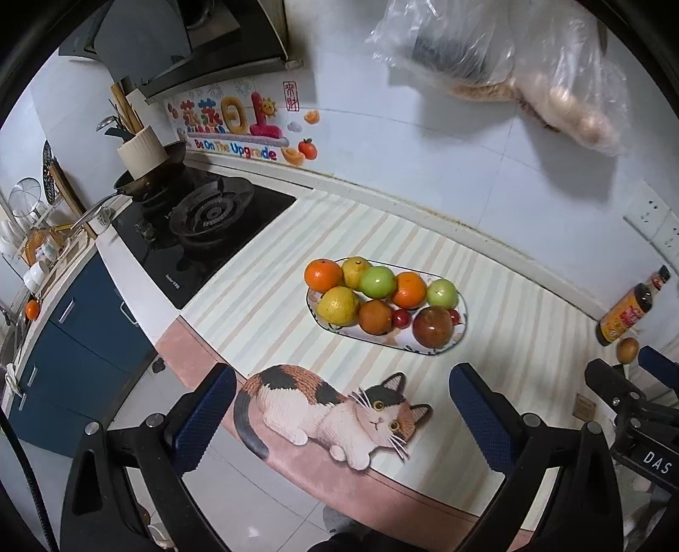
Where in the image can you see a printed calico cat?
(335, 412)

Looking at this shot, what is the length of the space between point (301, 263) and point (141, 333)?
1.15m

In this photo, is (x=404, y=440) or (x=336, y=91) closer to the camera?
(x=404, y=440)

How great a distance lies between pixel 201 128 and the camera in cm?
74.5

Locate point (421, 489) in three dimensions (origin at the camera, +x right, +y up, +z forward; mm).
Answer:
(116, -291, 282)

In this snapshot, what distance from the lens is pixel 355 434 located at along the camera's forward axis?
0.34 m

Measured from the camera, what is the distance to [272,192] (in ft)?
2.23

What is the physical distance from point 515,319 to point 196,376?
0.61 meters

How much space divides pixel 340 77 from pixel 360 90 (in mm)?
52

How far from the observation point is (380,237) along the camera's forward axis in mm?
559

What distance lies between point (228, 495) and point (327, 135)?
1.42 m

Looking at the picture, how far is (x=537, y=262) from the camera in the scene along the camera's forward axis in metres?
0.45

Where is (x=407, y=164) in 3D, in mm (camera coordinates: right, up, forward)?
(137, 257, 486)

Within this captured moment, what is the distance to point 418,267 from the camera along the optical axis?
1.672ft

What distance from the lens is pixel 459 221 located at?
515 millimetres

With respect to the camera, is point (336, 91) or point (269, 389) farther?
point (336, 91)

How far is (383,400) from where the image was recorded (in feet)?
1.21

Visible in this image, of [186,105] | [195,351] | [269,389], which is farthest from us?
[186,105]
